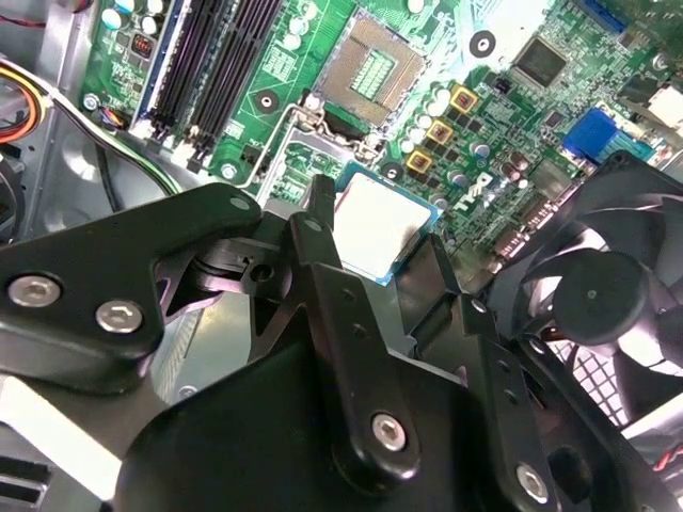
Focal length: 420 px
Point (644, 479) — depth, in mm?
86mm
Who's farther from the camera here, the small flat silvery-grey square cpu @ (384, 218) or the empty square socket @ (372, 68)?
The empty square socket
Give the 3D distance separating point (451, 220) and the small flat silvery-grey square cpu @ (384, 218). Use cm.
11.3cm
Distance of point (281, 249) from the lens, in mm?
110mm
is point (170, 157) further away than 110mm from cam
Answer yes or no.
Yes
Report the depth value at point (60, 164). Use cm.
23.4cm
